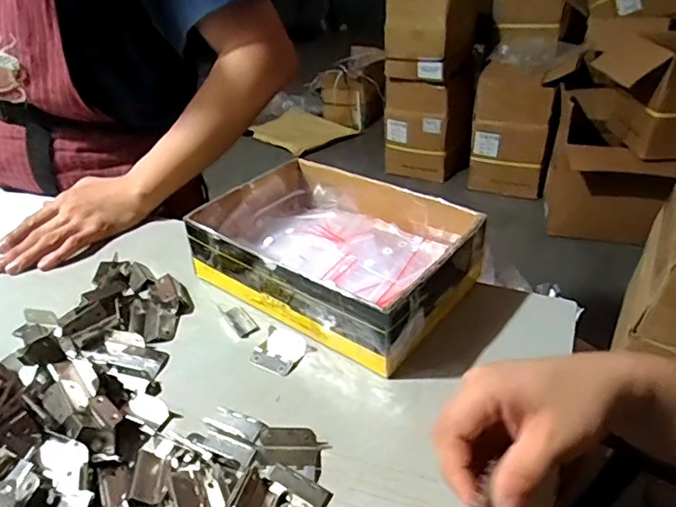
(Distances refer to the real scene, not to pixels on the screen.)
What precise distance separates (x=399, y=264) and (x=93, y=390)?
0.284 m

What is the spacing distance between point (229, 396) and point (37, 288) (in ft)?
0.919

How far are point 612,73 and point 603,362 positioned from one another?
5.645 feet

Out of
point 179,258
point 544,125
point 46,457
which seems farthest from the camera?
point 544,125

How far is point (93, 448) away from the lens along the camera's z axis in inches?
15.19

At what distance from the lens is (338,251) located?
20.89 inches

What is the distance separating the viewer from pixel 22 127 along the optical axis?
0.669m

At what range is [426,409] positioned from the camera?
0.422 meters

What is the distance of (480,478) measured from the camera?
287mm

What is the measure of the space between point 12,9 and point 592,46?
75.65 inches

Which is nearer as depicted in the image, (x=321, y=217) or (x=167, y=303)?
(x=167, y=303)

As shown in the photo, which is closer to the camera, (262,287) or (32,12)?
(262,287)

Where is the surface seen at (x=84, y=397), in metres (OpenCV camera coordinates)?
(-0.195, 0.111, 0.412)

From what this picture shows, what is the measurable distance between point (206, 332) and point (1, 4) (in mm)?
445

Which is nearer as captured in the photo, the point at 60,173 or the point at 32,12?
the point at 32,12

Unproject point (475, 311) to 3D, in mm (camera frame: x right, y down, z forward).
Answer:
(133, 56, 519)

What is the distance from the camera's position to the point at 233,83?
0.602 meters

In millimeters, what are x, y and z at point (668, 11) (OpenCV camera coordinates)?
(1127, -823, 1824)

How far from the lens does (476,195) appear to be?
226.7cm

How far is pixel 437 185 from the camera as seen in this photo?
2.289 metres

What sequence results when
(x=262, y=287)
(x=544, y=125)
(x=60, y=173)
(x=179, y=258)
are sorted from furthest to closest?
(x=544, y=125) > (x=60, y=173) > (x=179, y=258) > (x=262, y=287)

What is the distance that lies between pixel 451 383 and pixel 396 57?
187.5 centimetres

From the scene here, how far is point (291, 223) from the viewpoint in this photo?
0.600 m
